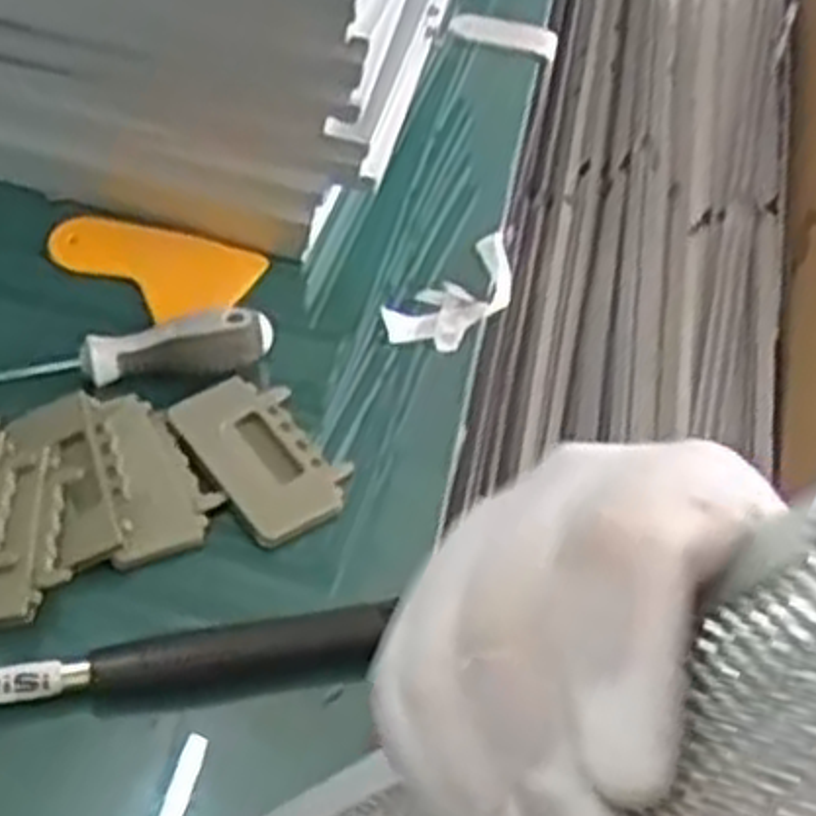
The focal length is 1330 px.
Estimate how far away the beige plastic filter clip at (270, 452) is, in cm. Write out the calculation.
Edge pixels: (214, 385), (323, 524)
Real size ≈ 7.9 cm
Size in pixels = √((323 − 214)² + (524 − 385)²) = 177 px
Depth = focal length × real size / size in pixels = 1330 × 7.9 / 177 = 59.4 cm
